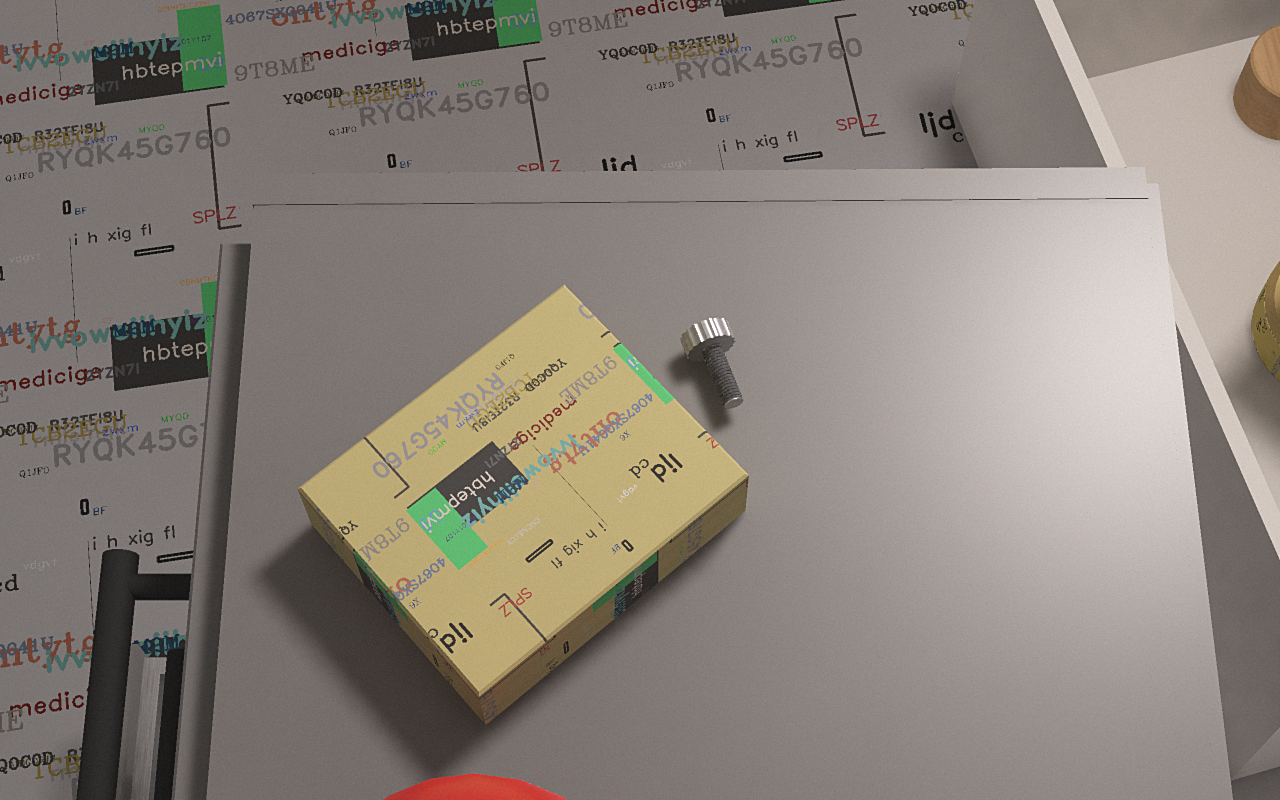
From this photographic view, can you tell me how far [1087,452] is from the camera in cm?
59.7

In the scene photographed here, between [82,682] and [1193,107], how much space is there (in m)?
0.67

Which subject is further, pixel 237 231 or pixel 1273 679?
pixel 237 231

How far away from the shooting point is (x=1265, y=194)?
1174mm

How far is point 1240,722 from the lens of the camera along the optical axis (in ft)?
3.30

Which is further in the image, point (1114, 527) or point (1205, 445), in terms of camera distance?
point (1205, 445)

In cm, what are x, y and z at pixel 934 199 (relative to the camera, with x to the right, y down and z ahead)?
(8.6, -5.8, 63.0)

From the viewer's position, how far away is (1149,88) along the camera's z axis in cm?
120.3

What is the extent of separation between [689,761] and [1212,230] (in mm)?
697

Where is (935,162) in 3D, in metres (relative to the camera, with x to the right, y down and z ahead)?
(0.162, -0.130, 1.187)

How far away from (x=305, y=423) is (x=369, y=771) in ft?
0.33

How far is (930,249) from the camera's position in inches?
24.56

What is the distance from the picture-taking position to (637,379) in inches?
22.74

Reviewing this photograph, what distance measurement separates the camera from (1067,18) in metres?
1.14

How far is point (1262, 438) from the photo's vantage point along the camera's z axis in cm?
111.3

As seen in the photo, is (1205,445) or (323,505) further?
(1205,445)

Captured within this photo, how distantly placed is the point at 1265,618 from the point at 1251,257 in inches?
11.07
